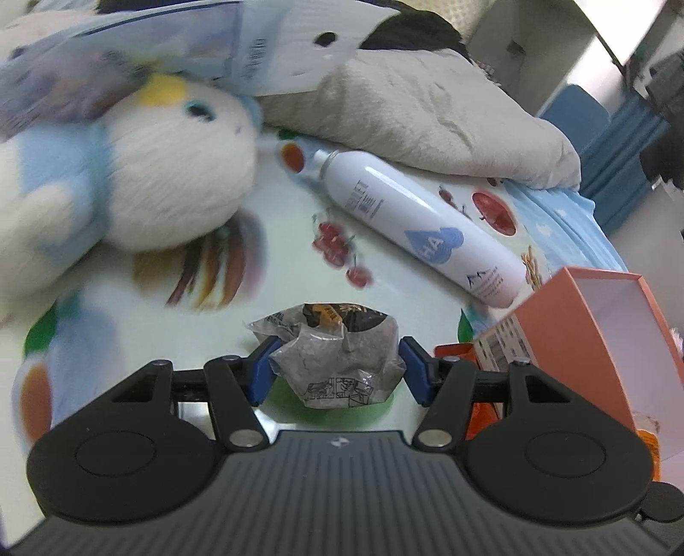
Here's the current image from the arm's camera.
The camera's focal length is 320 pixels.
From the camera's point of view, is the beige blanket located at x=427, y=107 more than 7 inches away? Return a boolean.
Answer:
true
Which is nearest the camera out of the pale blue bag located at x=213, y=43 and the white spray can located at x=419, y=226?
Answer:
Closer: the pale blue bag
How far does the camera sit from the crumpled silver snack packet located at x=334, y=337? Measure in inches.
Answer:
Close to 5.4 inches.
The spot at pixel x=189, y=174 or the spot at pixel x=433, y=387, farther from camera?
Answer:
I think the spot at pixel x=189, y=174.
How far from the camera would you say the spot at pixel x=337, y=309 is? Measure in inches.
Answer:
Close to 5.6 inches.
